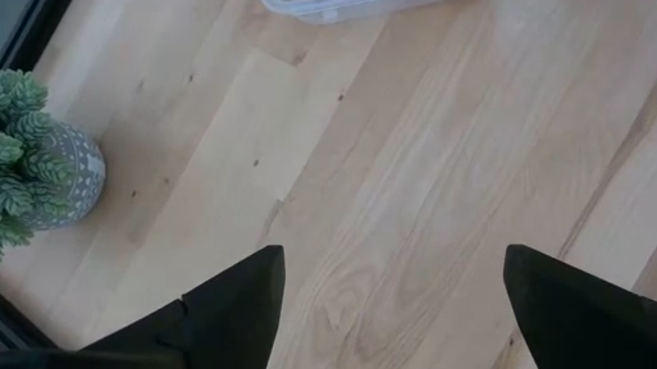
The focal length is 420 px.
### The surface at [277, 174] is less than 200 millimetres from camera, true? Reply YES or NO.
NO

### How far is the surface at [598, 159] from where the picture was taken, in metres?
0.260

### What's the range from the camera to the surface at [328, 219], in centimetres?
31.3

